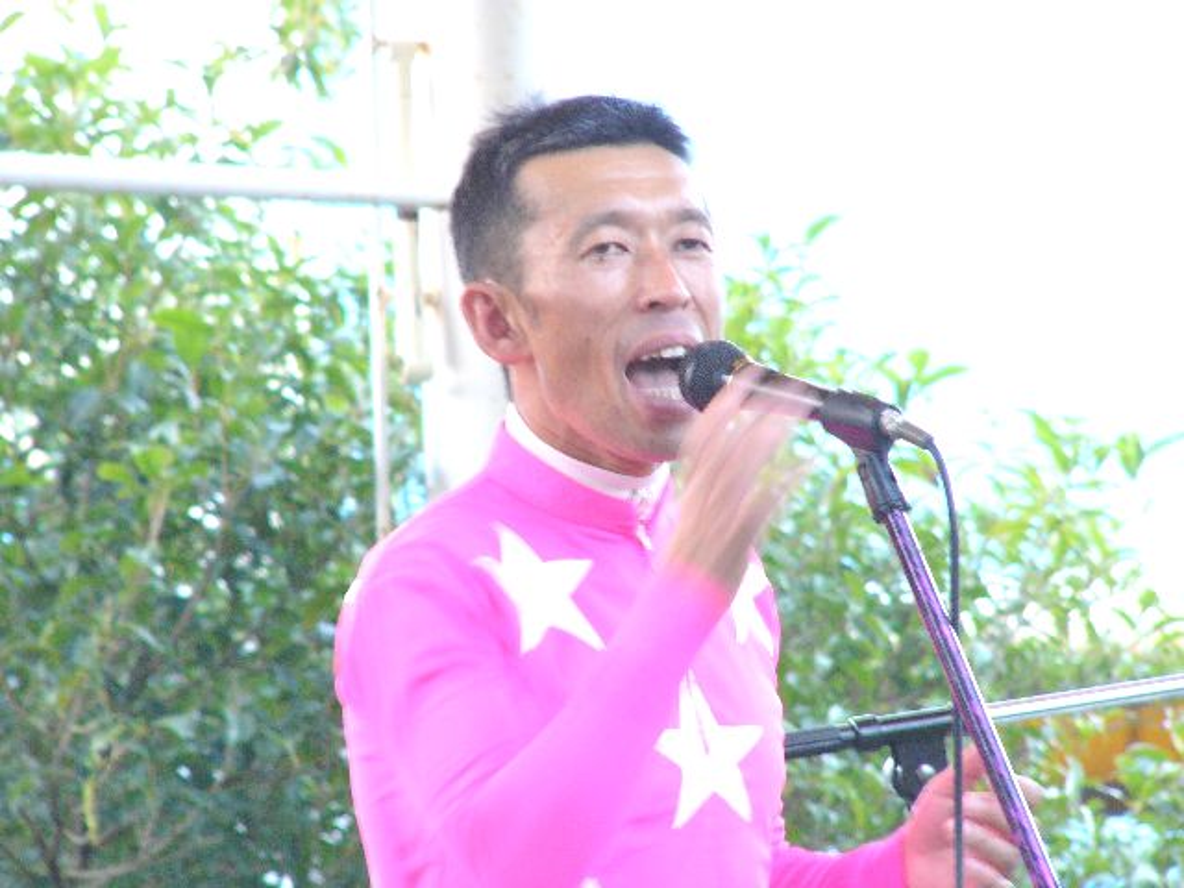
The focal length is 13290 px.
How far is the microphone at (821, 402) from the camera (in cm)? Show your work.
Edges: (677, 373), (932, 436)
Physical size across the view: about 17.2 cm
Size in the image = sqrt((932 - 677)^2 + (436 - 373)^2) = 263 px
Depth = focal length * physical size / size in the image = 13290 * 17.2 / 263 = 869.2 cm
